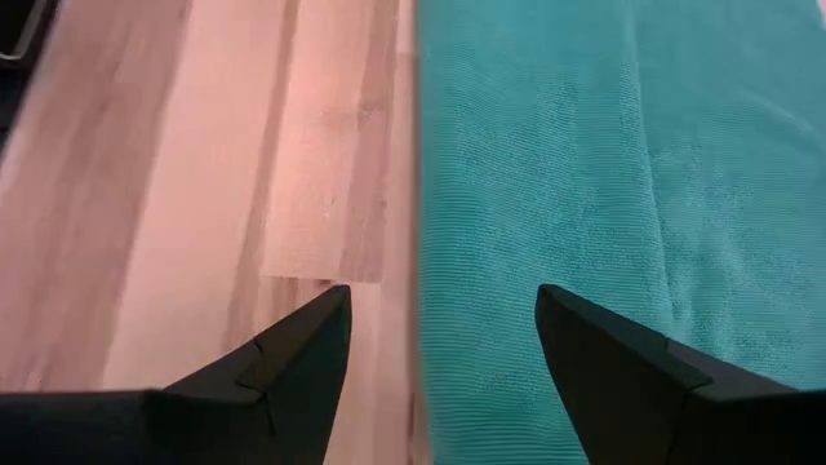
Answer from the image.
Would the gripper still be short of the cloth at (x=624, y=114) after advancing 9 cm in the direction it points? yep
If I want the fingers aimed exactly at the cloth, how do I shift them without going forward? right: 9.0 cm; up: 4.0 cm
